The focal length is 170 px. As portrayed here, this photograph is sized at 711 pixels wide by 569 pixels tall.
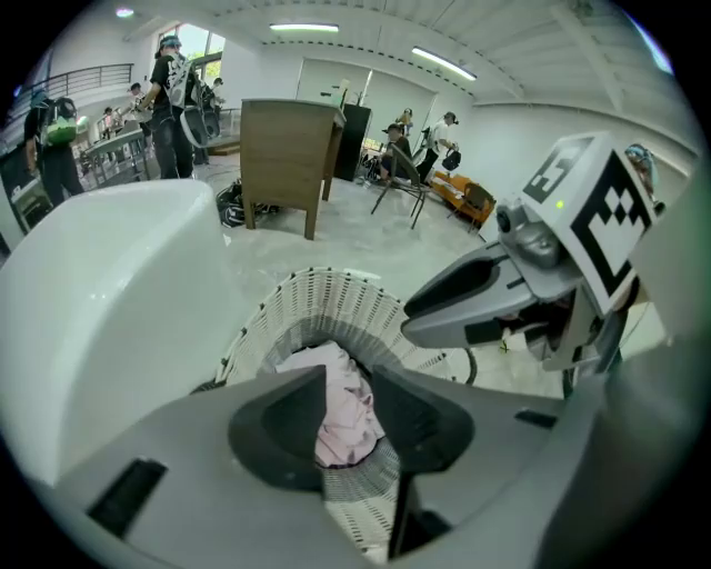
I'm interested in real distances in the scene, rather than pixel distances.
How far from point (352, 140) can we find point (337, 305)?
95.38 inches

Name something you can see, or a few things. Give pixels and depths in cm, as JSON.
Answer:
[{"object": "brown wooden cabinet", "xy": [291, 150], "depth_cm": 64.2}]

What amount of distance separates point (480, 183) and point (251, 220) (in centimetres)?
427.8

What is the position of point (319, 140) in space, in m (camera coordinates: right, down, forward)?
(-0.156, -0.648, 0.617)

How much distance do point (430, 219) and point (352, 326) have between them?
82.48 inches

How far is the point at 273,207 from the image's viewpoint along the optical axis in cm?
110.1

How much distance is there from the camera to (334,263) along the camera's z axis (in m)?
0.923

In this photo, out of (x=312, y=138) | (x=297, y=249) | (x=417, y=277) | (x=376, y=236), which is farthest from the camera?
(x=376, y=236)

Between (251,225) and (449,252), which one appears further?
(449,252)

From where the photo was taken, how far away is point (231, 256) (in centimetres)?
76.2

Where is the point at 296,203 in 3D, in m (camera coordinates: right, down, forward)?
(-0.314, -0.430, 0.835)

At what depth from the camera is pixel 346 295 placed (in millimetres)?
348

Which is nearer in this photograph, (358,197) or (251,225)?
(251,225)

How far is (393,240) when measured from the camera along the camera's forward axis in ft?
4.275

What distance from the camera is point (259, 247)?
853 millimetres

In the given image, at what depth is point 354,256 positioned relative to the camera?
1.020m

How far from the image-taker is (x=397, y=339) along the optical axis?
334 mm

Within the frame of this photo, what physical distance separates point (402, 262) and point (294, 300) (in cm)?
93.4
